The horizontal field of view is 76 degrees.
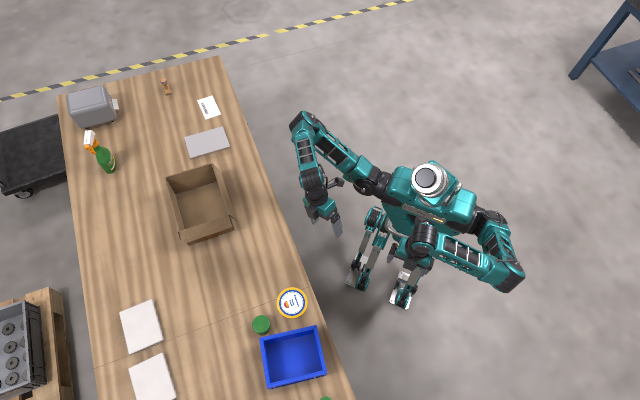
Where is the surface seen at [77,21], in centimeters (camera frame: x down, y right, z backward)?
(-147.5, -200.4, -341.2)

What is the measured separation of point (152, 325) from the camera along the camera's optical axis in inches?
57.86

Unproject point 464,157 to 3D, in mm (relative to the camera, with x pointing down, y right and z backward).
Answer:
(-299, 1017, -2905)

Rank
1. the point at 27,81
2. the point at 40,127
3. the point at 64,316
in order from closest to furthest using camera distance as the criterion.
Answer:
the point at 64,316 → the point at 40,127 → the point at 27,81

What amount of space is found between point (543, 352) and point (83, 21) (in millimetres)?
4114

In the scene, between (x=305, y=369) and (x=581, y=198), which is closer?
(x=305, y=369)

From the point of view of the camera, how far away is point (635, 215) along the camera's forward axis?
2.734 m

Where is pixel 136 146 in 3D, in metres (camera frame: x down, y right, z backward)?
(-0.239, -0.820, -1.845)

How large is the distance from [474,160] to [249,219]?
1.858 metres

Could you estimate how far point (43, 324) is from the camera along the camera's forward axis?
2.153 m

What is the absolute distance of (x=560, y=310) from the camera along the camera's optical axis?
2.422 m

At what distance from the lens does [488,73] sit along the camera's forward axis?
129.55 inches

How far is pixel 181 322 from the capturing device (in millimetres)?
1497

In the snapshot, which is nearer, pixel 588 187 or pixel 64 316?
pixel 64 316

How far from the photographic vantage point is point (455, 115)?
307.9cm

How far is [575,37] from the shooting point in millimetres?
3520

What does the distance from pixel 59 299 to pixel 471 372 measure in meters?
2.319

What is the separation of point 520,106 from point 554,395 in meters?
2.008

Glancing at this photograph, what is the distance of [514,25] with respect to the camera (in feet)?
11.697

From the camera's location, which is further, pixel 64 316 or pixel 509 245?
pixel 64 316

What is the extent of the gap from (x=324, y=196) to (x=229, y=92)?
41.22 inches

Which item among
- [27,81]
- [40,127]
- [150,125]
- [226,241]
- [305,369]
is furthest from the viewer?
[27,81]

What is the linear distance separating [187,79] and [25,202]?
4.892 feet
